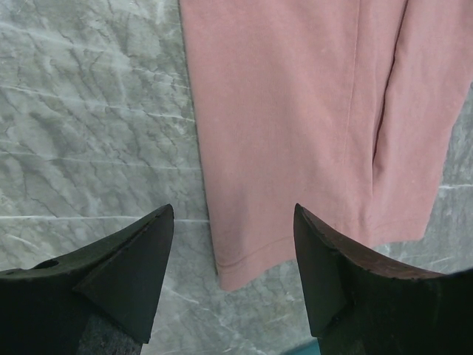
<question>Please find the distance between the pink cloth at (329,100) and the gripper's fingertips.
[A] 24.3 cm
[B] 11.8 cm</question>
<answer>[B]</answer>
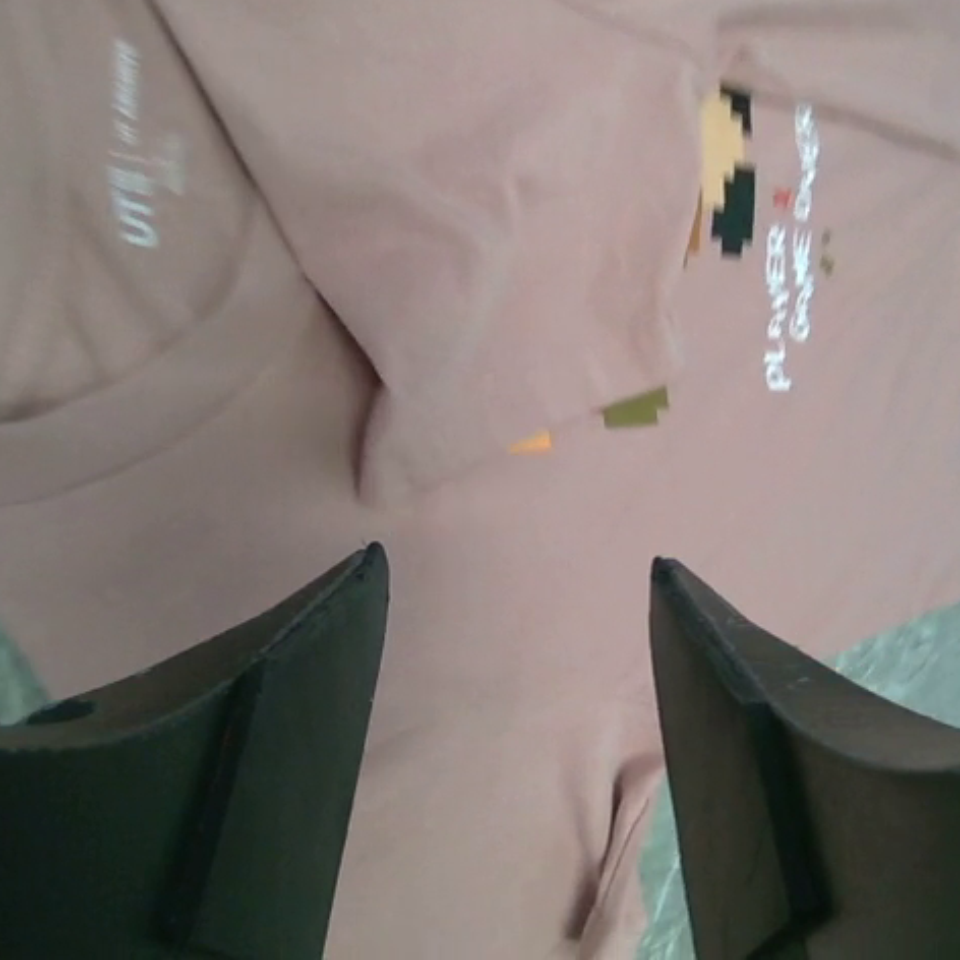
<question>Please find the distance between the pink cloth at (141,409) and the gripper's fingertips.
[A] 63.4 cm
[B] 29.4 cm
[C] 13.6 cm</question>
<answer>[C]</answer>
